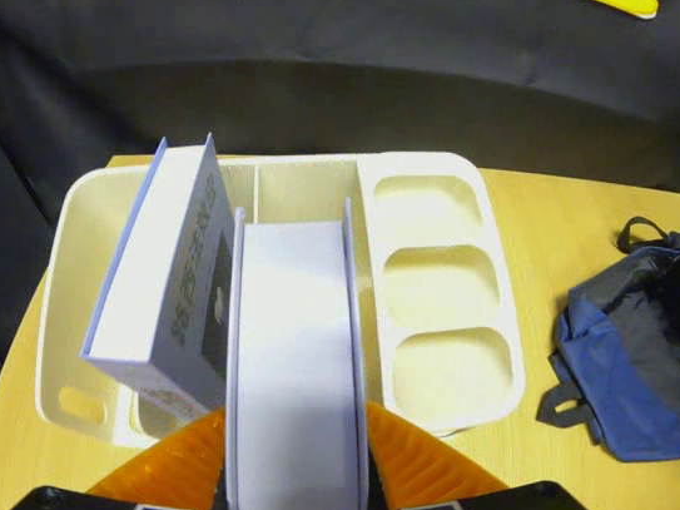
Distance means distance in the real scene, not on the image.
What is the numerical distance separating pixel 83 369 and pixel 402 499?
0.997ft

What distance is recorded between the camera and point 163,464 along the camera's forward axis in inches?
3.48

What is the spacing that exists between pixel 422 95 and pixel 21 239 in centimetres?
81.9

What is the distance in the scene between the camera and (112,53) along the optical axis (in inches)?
16.17

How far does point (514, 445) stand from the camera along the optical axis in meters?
0.336

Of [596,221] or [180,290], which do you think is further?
[596,221]

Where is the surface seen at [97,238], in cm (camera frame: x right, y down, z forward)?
(-21.6, -1.5, 30.7)

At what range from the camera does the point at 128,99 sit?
0.479 meters

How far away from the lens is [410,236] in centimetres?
29.8

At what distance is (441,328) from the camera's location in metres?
0.263

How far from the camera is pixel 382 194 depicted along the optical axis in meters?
0.314

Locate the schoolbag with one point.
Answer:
[676, 336]

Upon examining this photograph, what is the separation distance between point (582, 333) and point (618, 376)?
7.7cm

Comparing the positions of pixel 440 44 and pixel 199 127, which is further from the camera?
pixel 199 127

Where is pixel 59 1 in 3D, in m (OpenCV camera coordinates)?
(-0.366, -0.392, 0.326)

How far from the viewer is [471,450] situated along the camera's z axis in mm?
333

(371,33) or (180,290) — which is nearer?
(180,290)

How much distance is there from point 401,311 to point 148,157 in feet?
1.732
